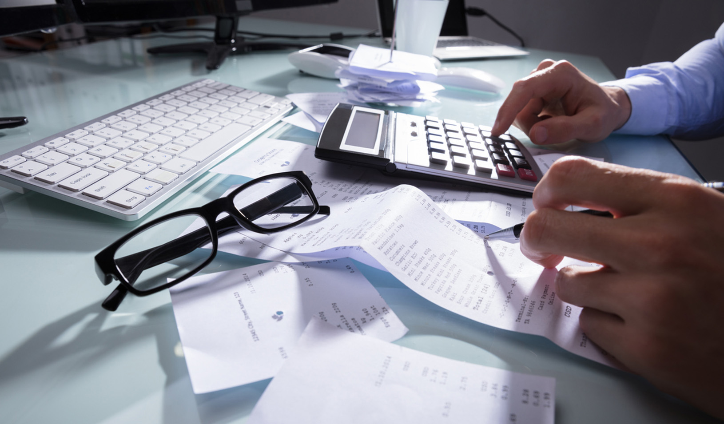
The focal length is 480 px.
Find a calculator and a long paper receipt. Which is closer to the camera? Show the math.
Calculator: at (427, 149), depth: about 34.8 cm
Long paper receipt: at (442, 263), depth: about 25.2 cm
Compare the depths: 25.2 < 34.8
Answer: long paper receipt
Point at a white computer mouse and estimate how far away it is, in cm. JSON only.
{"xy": [469, 79], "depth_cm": 54.2}
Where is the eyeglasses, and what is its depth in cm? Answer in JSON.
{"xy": [197, 229], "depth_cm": 26.3}
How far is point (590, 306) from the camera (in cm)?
22.4
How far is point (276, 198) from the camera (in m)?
0.291
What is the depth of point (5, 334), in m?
0.206
